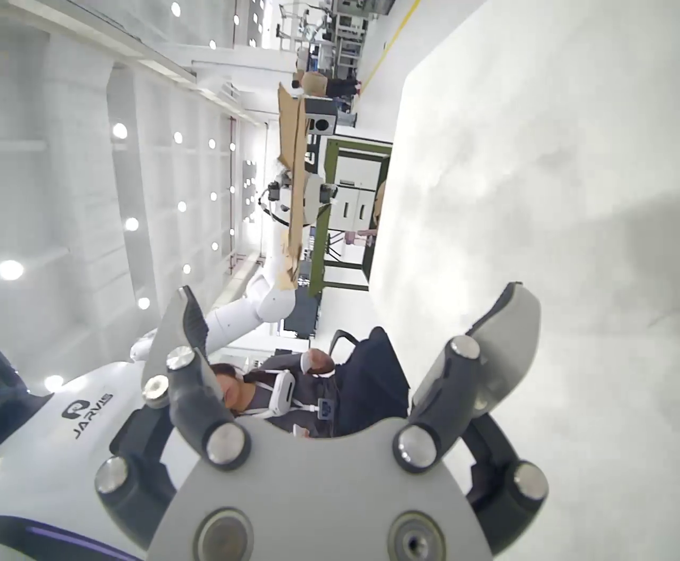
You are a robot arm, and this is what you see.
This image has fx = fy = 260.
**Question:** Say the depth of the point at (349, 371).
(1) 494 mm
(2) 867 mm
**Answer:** (2) 867 mm

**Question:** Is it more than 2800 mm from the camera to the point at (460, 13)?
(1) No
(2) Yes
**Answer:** (1) No

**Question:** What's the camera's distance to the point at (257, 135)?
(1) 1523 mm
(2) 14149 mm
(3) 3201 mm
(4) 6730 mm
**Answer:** (4) 6730 mm

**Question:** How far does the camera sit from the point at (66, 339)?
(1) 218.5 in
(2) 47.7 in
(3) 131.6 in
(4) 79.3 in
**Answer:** (3) 131.6 in

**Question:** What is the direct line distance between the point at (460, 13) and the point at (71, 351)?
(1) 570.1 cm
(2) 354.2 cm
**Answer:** (1) 570.1 cm

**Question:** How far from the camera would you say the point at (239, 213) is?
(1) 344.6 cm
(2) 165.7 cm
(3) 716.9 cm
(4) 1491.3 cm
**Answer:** (3) 716.9 cm

